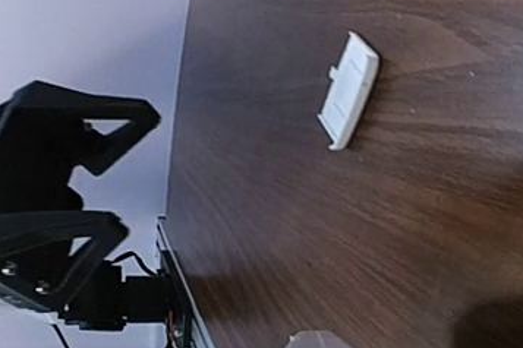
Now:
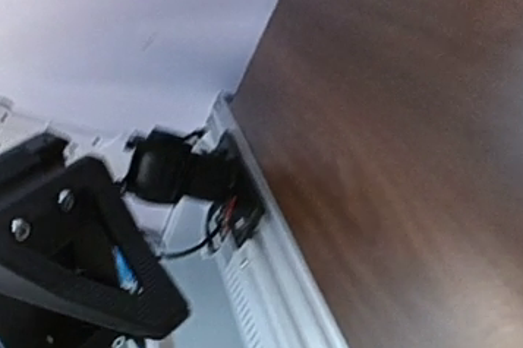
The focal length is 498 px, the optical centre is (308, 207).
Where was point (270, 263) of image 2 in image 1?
out of view
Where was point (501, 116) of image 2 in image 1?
[298, 157]
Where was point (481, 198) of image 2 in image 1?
[300, 249]
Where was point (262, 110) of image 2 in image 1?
[183, 224]
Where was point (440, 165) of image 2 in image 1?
[273, 229]
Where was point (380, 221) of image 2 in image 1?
[250, 301]
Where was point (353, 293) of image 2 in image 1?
out of view
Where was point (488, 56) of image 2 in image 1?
[284, 102]
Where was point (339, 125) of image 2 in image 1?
[219, 218]
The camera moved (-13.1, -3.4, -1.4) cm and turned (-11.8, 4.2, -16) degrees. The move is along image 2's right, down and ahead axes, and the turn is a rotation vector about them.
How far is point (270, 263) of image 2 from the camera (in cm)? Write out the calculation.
Same point in image 1: out of view, so can't triangulate
Estimated depth ≈ 51.5 cm
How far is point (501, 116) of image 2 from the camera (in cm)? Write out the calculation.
Same point in image 1: (298, 157)
Lens distortion: too large to triangulate
Estimated depth ≈ 29.3 cm
